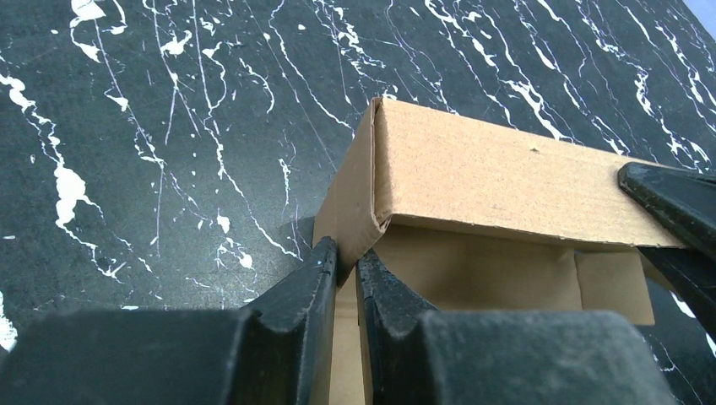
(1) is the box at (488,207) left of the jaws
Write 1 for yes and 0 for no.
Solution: 0
